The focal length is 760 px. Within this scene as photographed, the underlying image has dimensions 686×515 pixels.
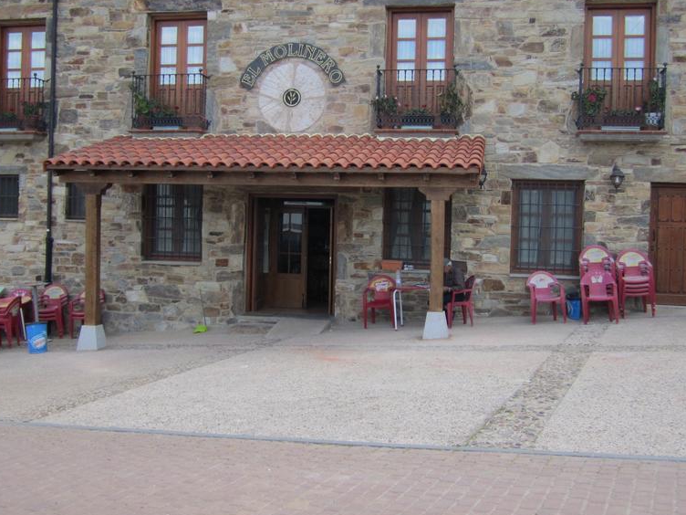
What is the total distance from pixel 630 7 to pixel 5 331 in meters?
11.1

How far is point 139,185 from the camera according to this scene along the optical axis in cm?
1285

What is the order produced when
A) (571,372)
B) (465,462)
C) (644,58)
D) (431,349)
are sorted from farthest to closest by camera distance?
(644,58)
(431,349)
(571,372)
(465,462)

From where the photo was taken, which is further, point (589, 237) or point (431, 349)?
point (589, 237)

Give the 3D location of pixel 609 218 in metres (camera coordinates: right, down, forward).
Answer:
(4.02, -0.58, 11.31)

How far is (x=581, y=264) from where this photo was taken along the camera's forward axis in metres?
11.0

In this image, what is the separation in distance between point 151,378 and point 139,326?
14.7 feet

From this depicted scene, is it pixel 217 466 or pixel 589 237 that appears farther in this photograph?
pixel 589 237

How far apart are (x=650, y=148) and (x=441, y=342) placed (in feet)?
14.8

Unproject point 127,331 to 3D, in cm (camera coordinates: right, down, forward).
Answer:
(-361, 123, 1276)

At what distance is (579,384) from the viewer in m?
6.91

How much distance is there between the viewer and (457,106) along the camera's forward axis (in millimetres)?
11511

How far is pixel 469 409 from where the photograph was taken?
248 inches

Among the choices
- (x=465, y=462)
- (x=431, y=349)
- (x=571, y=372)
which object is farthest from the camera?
(x=431, y=349)

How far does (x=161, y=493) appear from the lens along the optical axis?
462 centimetres

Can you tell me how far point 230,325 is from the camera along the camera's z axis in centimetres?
1239

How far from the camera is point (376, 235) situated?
1193cm

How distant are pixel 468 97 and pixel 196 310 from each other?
5.58 meters

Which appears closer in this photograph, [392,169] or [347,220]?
[392,169]

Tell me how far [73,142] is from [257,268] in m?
3.80

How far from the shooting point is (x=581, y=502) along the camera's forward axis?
419 centimetres

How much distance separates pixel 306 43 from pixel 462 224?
3.85 meters

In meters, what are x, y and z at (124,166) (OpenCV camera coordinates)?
(-3.08, -1.28, 10.67)
